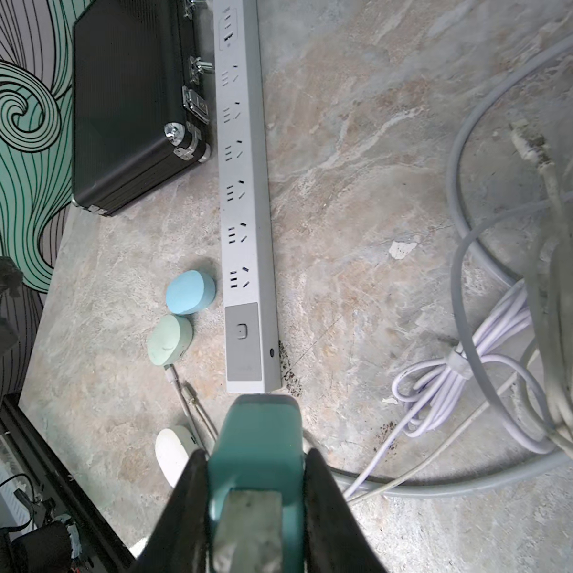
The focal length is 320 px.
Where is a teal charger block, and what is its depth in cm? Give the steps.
Location: (257, 458)
Edges: (209, 483), (302, 483)
Apparent size = 302 - 209 = 93 px
Physical size ~ 2.2 cm
Depth = focal length * physical size / apparent size = 320 * 2.2 / 93 = 7.6 cm
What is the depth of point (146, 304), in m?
0.420
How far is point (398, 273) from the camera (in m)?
0.259
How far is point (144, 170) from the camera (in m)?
0.388
